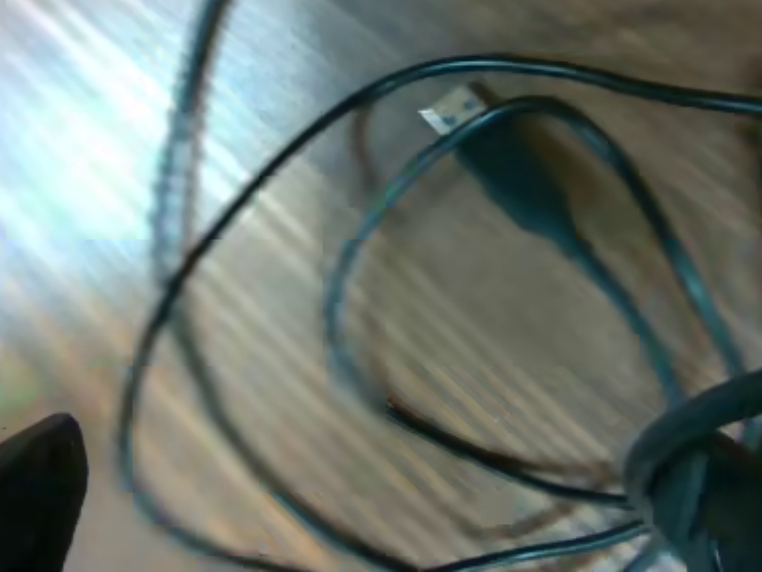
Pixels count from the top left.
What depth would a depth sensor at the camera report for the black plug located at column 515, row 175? Roughly 154 mm.
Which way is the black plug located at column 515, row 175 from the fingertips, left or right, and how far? Around 32 mm right.
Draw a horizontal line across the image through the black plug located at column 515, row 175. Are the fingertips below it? Yes.
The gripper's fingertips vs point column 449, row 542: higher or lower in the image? In the image, the gripper's fingertips appear higher than point column 449, row 542.
